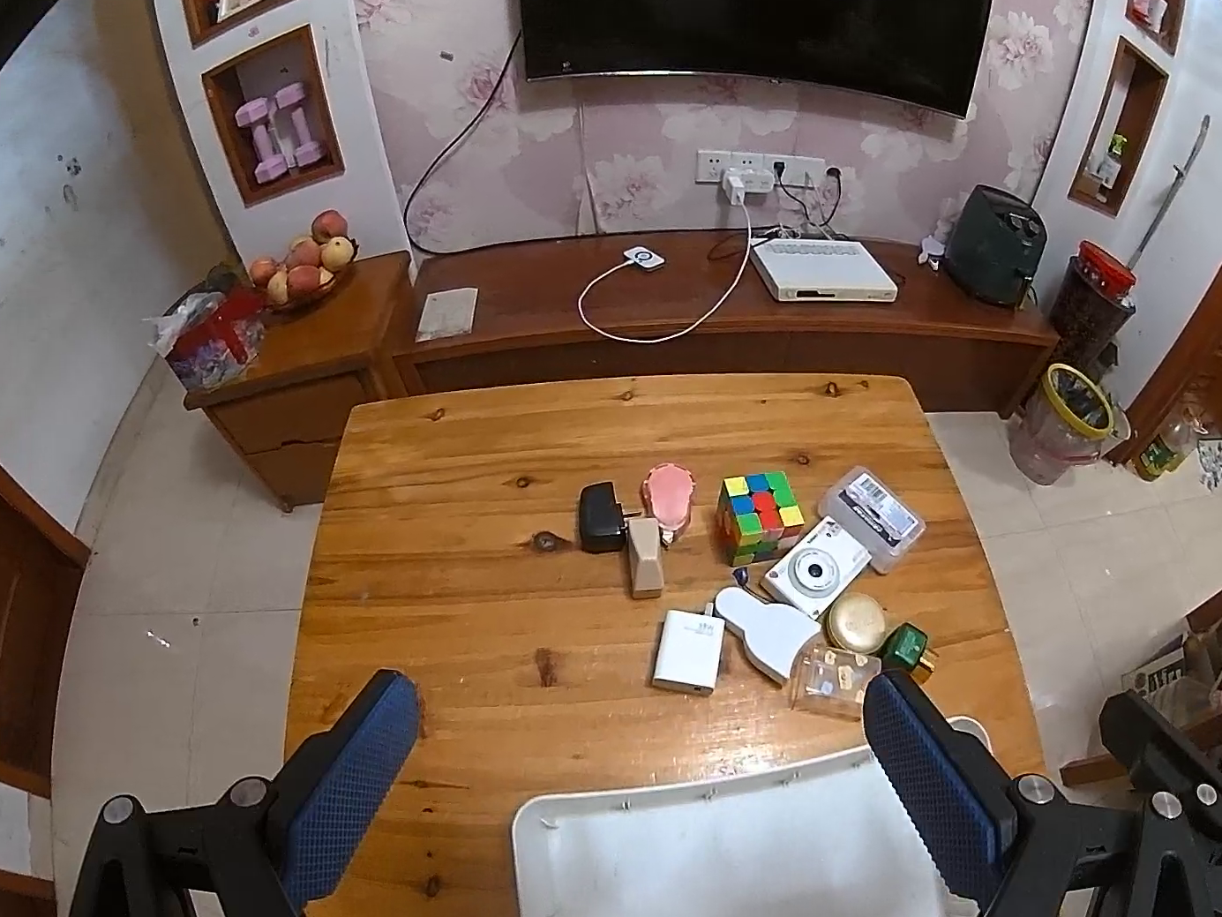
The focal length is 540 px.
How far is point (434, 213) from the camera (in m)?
1.10
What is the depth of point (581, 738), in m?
0.37
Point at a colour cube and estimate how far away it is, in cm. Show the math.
Position in the image: (759, 517)
Endpoints: (750, 475), (768, 559)
Apparent size = sqrt((768 - 750)^2 + (559 - 475)^2) = 86 px
Actual size ≈ 7.0 cm
Depth = focal length * actual size / apparent size = 540 * 7.0 / 86 = 44.0 cm
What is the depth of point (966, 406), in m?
1.38
